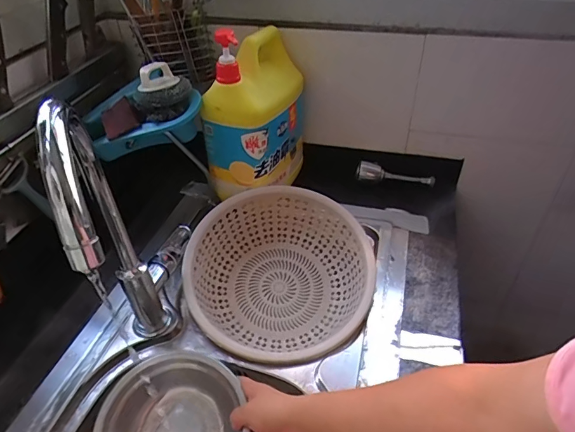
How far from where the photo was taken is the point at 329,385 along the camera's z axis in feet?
1.815

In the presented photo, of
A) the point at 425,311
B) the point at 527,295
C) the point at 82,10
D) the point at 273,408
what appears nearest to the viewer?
the point at 273,408

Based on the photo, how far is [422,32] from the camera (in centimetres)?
65.9

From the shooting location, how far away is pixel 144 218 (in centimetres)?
95.6

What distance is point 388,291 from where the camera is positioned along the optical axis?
64.6 centimetres

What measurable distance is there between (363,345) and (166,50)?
62.1cm

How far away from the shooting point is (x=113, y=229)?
49.7cm

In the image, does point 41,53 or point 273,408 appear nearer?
point 273,408

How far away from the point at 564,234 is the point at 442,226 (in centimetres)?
30.7

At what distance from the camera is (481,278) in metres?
0.973

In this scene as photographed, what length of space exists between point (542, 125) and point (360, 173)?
33.7 cm

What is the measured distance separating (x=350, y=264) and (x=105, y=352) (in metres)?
0.409

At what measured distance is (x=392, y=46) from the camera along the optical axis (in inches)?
27.28

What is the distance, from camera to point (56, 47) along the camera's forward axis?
66.2 centimetres

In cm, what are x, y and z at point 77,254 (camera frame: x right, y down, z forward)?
(-15.0, 2.7, 29.6)

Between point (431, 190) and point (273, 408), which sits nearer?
point (273, 408)

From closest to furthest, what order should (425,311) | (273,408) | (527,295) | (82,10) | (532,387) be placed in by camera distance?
(532,387)
(273,408)
(425,311)
(82,10)
(527,295)

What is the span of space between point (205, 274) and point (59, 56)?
0.425 m

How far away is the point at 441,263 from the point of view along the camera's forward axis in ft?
2.285

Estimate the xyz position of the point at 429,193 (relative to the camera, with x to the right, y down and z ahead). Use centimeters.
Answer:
(29.2, -4.6, 85.2)

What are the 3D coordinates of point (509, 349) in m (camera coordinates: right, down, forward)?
(0.559, 0.337, 1.050)

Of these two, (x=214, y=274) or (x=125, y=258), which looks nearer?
(x=125, y=258)

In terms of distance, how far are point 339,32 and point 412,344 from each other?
0.524m
